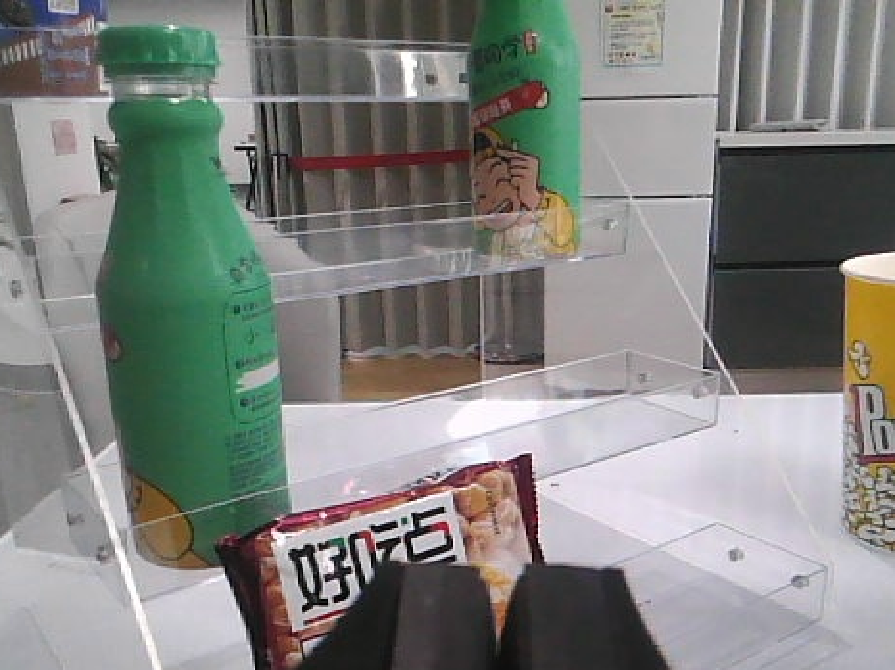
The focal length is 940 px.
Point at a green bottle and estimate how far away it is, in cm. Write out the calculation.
Pixel: (185, 308)
Edge pixels: (96, 305), (271, 283)
Size in pixels = √((271 - 96)² + (305 - 283)²) = 176 px
Physical size ≈ 6.5 cm
Depth = focal length · physical size / size in pixels = 940 · 6.5 / 176 = 34.7 cm
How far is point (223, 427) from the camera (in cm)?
36.8
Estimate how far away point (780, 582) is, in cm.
56.8
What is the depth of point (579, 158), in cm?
55.3
